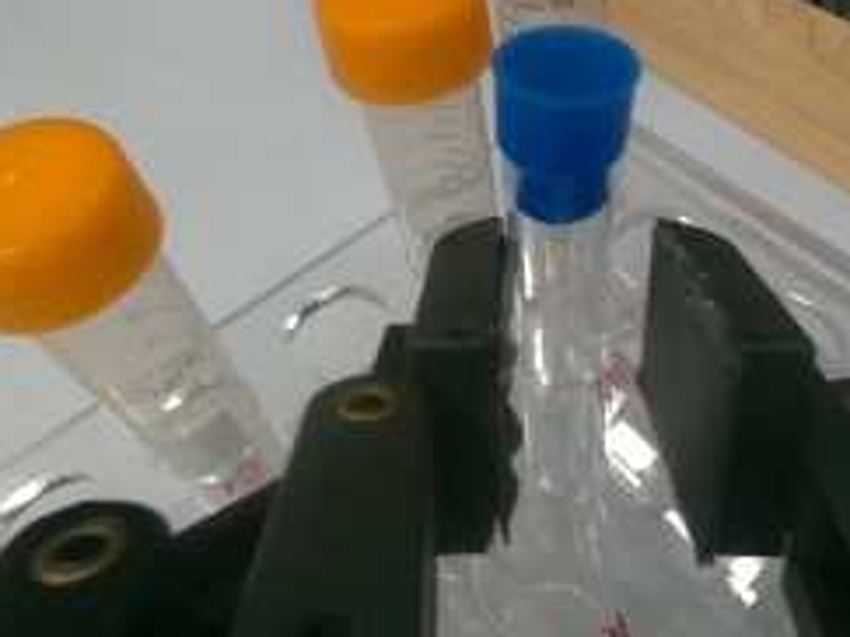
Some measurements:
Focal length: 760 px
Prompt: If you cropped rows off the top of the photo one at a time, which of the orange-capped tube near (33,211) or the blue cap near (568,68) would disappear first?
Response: the blue cap

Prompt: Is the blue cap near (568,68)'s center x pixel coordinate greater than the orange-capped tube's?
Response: yes

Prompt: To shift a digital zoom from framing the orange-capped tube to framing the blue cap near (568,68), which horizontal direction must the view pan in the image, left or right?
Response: right

